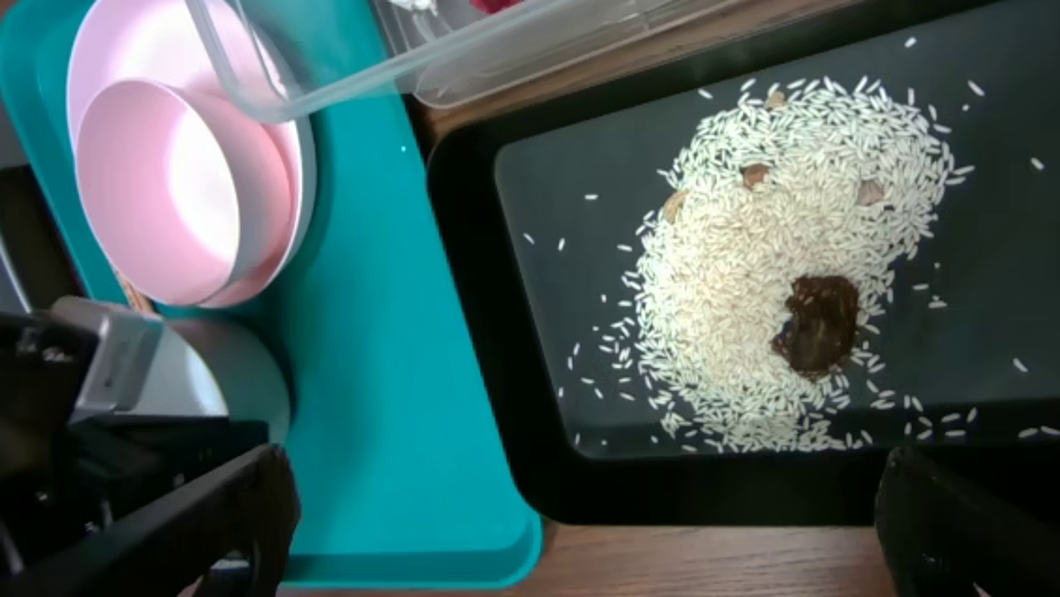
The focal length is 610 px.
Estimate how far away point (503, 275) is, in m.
0.303
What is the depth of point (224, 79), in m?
0.209
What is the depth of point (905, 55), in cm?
22.4
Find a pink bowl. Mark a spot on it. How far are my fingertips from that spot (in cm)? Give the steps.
Where the fingertips would meet: pixel (582, 480), depth ~ 9.5 cm
Pink bowl: pixel (182, 177), depth ~ 37.3 cm
Forward = object depth - fingertip depth = 37.3 - 9.5 = 27.8 cm
Right of the fingertips ~ -24.7 cm
Down from the fingertips ~ -8.4 cm
Distance = sqrt(forward**2 + right**2 + down**2) = sqrt(27.8**2 + (-24.7)**2 + (-8.4)**2) = 38.1 cm
